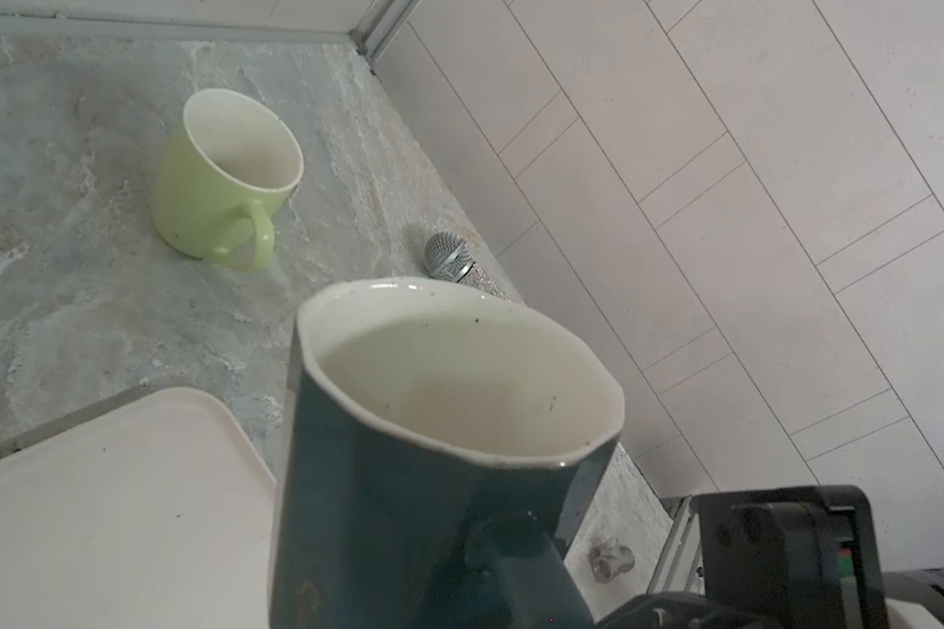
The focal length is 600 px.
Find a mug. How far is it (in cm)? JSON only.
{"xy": [226, 179], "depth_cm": 40.8}
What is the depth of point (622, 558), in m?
0.657
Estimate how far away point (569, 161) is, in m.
0.774
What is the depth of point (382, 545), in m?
0.130
